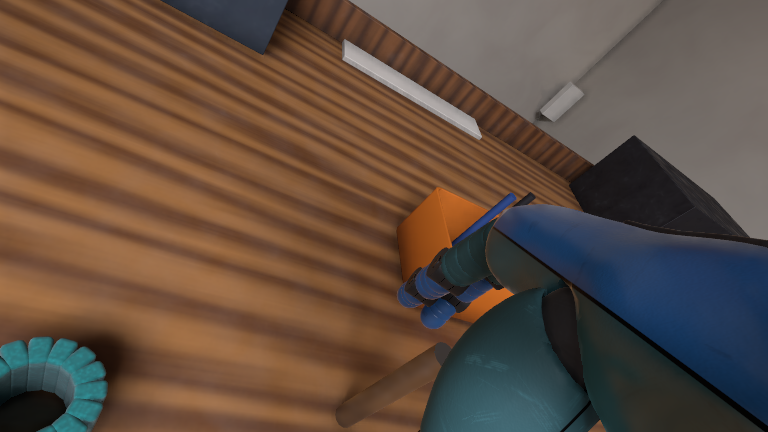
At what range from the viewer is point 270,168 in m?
0.498

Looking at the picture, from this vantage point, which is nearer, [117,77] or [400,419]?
[400,419]

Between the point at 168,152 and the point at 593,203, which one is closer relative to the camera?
the point at 168,152

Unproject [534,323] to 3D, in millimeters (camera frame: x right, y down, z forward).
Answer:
(30, 21, 78)

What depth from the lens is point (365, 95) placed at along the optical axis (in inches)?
30.90

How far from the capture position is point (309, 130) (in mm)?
599

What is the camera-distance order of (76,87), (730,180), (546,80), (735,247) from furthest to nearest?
(546,80)
(730,180)
(76,87)
(735,247)

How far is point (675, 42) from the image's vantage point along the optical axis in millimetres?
1735

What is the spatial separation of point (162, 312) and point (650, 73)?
7.029ft

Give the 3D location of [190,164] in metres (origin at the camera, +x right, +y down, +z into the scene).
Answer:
(-0.211, -0.056, 0.430)

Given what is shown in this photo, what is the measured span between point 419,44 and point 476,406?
80.62 inches

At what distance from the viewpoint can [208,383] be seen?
30.9 centimetres

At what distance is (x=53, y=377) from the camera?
0.236 m

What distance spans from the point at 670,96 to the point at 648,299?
2.057 metres

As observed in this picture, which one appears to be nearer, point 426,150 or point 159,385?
point 159,385

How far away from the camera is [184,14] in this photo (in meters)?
0.596

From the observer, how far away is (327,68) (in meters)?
0.761

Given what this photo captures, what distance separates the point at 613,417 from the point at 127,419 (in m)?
0.312

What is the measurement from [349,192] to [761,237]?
4.728 feet

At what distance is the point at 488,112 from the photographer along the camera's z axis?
3.409 ft

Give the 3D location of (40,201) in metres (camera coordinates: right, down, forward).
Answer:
(-0.278, -0.012, 0.319)

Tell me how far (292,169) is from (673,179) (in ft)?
3.147

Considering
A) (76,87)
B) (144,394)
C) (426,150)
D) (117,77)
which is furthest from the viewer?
(426,150)
